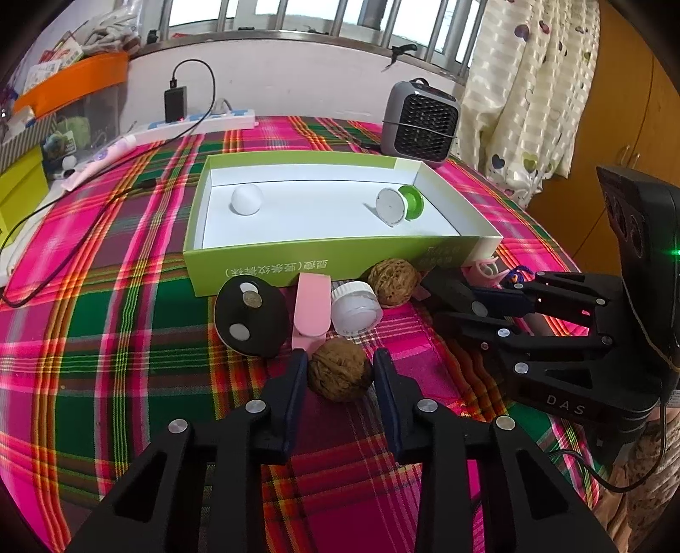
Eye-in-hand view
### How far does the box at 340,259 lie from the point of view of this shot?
I'd say 15.4 centimetres.

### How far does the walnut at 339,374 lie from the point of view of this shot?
I'd say 10.7 centimetres.

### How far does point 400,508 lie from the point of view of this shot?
I'd say 8.6 centimetres.

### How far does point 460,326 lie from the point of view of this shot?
I'd say 14.3 centimetres.

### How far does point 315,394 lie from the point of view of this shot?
I'd say 12.0 centimetres.

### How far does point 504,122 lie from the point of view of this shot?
I'd say 56.4 centimetres.

